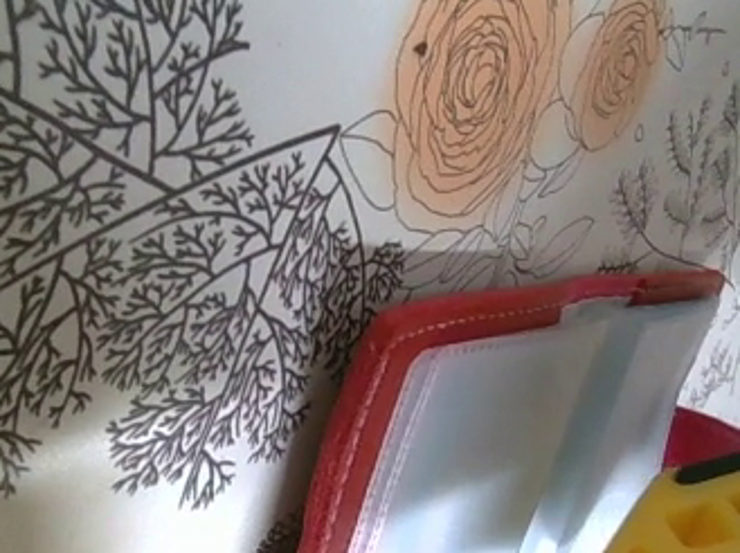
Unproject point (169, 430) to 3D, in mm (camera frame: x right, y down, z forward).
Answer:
(-23, 17, 96)

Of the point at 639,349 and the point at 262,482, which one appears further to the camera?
the point at 639,349

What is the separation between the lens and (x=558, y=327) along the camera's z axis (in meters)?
0.151

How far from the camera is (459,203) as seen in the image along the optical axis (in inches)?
5.02

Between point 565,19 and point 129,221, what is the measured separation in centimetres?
7.8

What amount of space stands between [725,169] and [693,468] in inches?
3.20

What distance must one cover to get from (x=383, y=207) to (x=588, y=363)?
70 millimetres

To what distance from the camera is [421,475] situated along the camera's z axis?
132 mm

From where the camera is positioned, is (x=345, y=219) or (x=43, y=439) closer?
(x=43, y=439)

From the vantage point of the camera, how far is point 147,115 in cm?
8.0

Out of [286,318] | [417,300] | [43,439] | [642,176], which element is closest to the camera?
[43,439]

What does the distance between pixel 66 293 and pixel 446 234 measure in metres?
0.063

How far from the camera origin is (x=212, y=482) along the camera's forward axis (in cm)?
10.6

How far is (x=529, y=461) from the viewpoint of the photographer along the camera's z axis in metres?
0.164

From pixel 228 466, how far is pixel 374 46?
0.053 metres

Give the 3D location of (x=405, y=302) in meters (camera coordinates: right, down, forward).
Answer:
(0.005, 0.004, 0.126)

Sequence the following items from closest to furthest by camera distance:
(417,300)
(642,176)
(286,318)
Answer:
(286,318) → (417,300) → (642,176)

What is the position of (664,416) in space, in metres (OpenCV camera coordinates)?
(0.075, 0.036, 0.225)

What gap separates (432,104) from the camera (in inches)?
4.48

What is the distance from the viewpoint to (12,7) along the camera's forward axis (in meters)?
0.067

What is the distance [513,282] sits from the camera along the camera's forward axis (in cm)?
15.1

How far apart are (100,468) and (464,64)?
6.8 centimetres

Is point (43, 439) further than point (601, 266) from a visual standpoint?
No
